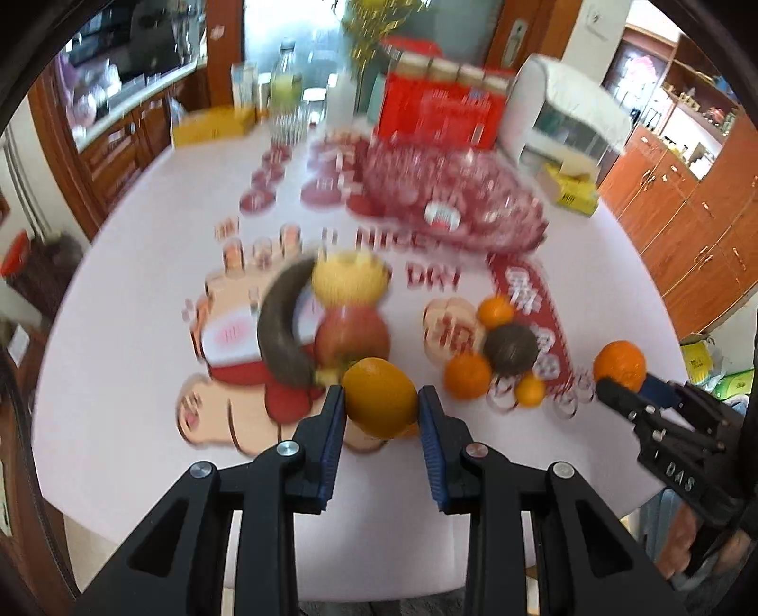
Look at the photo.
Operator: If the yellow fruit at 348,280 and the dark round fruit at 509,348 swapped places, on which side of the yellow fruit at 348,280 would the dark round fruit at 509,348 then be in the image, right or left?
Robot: Left
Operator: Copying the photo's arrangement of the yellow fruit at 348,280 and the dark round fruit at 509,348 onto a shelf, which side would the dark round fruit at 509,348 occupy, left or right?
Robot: Right
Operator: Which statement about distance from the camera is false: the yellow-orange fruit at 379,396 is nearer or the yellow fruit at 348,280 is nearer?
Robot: The yellow fruit is nearer
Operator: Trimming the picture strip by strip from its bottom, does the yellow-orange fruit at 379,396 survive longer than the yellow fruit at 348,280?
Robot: No
